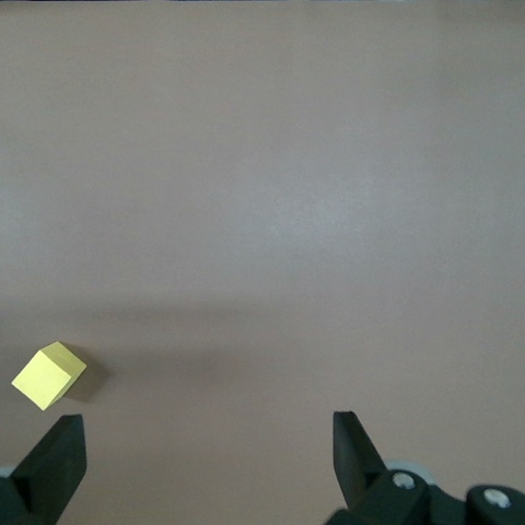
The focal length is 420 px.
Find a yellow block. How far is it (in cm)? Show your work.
Location: (54, 369)
Endpoints: (32, 360), (67, 389)
Span in the image = √((67 - 32)² + (389 - 360)²) = 45 px
Physical span ≈ 6.3 cm
Distance = focal length × physical span / span in the image = 420 × 6.3 / 45 = 58.8 cm
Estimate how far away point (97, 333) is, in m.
0.638
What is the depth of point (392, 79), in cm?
60.8
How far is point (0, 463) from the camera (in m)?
0.651
